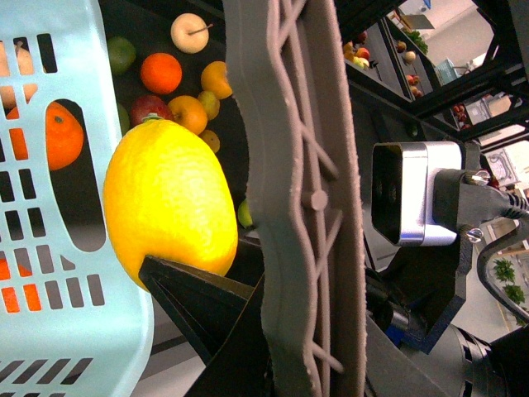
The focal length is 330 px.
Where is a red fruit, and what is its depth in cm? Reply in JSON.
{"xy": [147, 103], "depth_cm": 56.2}
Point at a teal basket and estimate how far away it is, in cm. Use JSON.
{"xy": [79, 342], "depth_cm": 23.6}
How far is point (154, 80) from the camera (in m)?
0.613
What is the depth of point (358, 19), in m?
0.975
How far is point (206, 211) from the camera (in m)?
0.125
